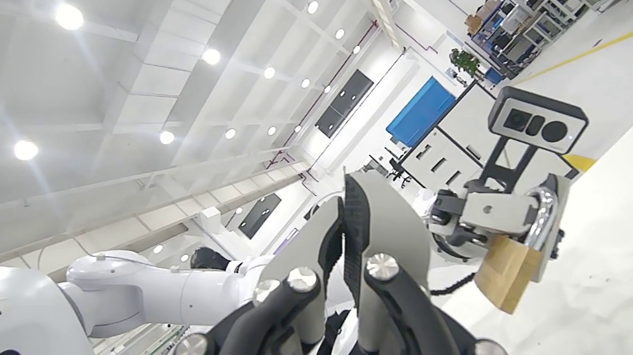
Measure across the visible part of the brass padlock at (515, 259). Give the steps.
Physical span ≈ 6.0 cm
Edges: (487, 297), (559, 202)
Apparent span = √((559 - 487)² + (297 - 202)²) = 119 px
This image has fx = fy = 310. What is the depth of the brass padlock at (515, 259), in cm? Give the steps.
Depth = focal length × physical span / apparent span = 310 × 6.0 / 119 = 15.6 cm
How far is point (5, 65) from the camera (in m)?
2.39
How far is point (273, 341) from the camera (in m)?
0.07
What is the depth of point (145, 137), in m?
4.04
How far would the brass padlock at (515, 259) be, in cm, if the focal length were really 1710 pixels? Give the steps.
Depth = focal length × physical span / apparent span = 1710 × 6.0 / 119 = 86.2 cm
